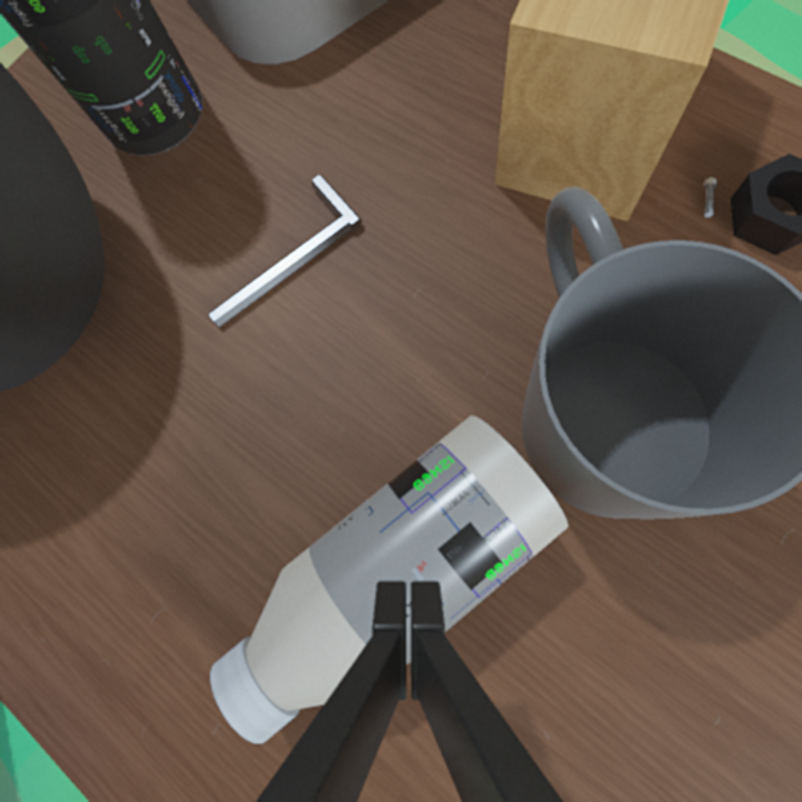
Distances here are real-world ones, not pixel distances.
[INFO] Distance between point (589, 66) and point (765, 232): 10.6 centimeters
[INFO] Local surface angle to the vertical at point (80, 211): 13°
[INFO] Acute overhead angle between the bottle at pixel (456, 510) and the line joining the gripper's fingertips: 38°
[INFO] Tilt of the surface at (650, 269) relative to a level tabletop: 89°
